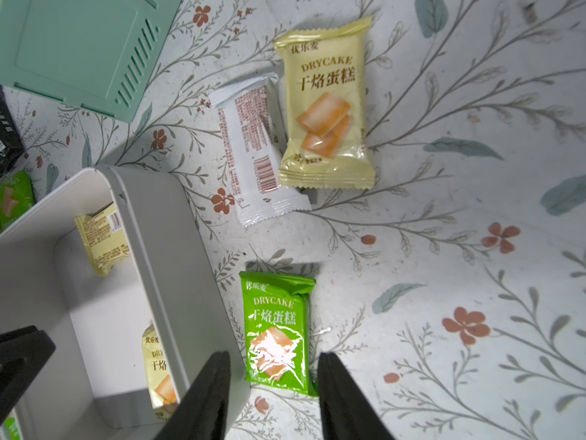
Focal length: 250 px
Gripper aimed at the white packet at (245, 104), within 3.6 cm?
No.
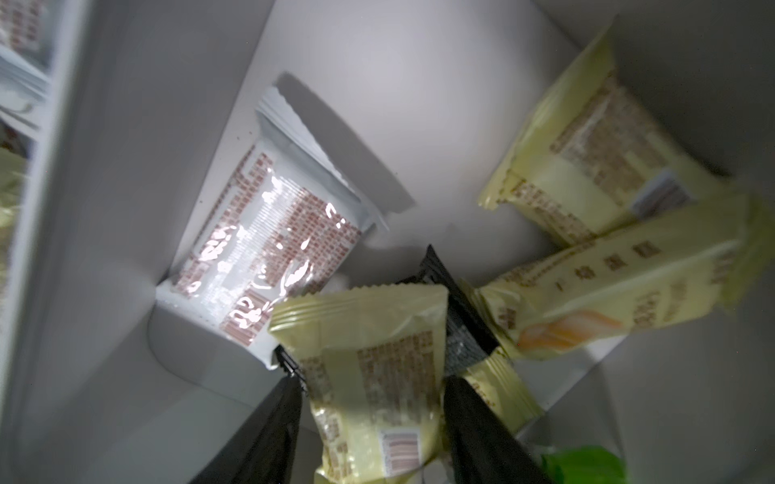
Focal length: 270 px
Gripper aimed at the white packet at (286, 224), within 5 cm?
No.
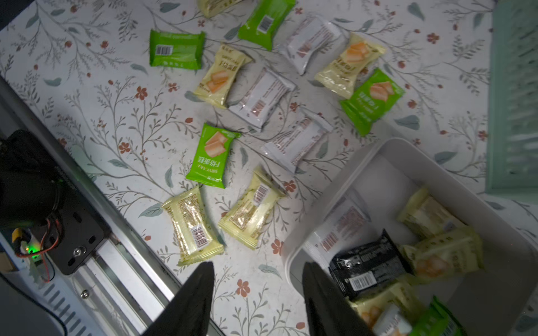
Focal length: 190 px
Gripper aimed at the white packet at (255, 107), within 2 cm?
No.
